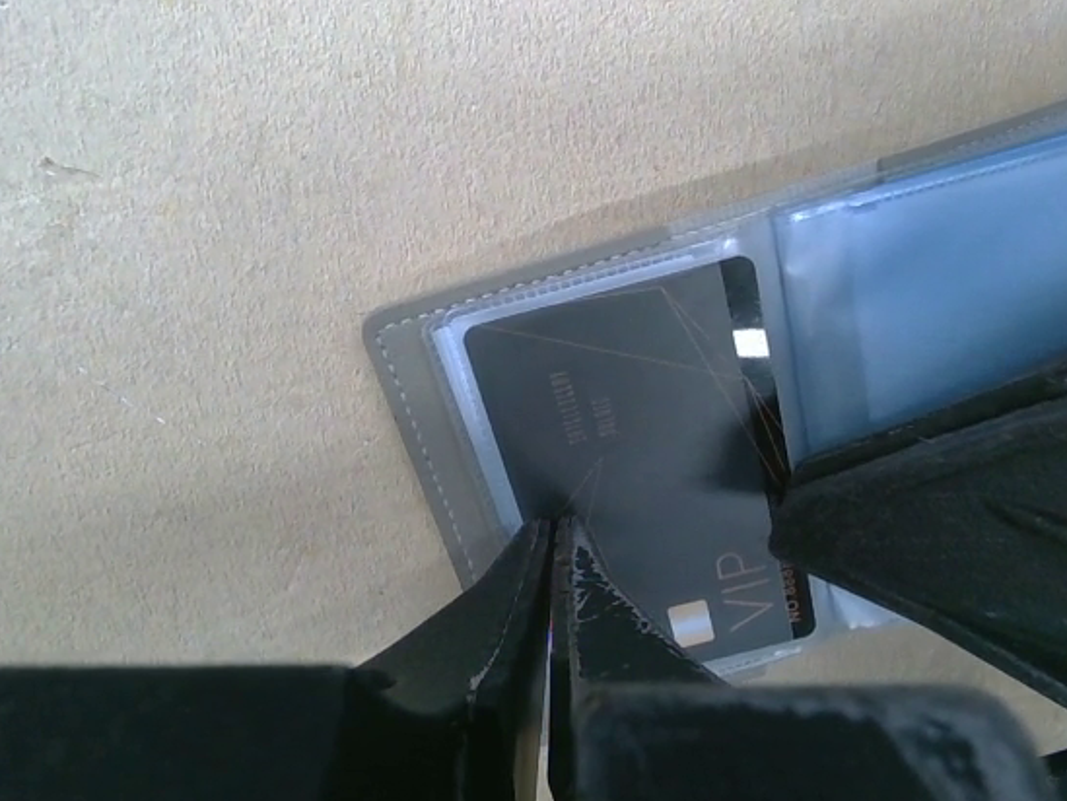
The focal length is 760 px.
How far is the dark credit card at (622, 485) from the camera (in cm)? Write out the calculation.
True span ≈ 5.3 cm
Endpoints: (522, 511), (782, 444)
Span in pixels = √((782 − 522)² + (511 − 444)²) = 268 px
Depth = focal length × true span / span in pixels = 760 × 5.3 / 268 = 15.0 cm
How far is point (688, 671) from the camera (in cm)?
7.6
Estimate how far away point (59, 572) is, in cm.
13.9
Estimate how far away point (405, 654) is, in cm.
8.1
